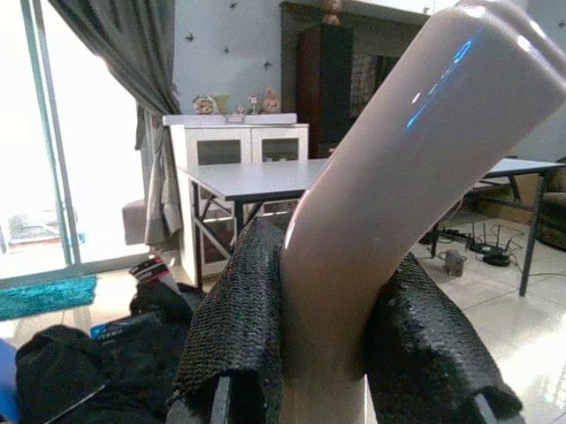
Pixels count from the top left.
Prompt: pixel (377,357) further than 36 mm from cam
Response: yes

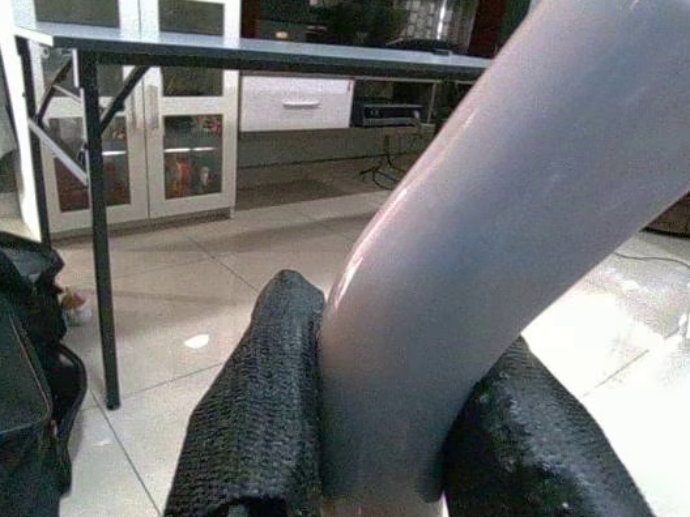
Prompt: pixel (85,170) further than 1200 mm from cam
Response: no

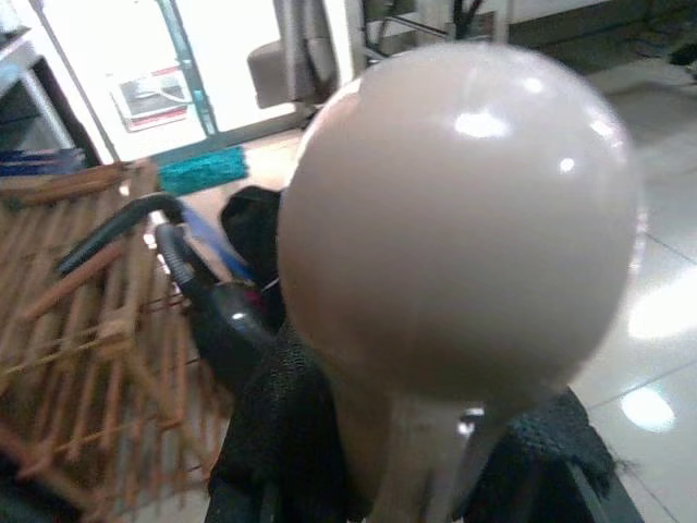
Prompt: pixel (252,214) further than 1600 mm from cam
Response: no

